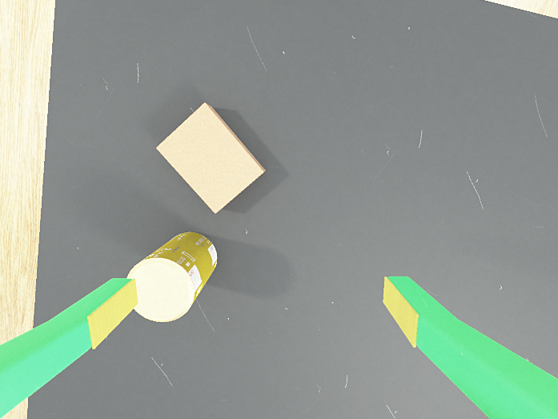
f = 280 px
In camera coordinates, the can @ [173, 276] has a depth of 0.292 metres.
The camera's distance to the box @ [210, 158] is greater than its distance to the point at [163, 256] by 0.047 metres.
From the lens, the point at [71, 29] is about 0.351 metres away.
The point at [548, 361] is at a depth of 0.422 metres.
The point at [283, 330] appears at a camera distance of 0.422 metres.
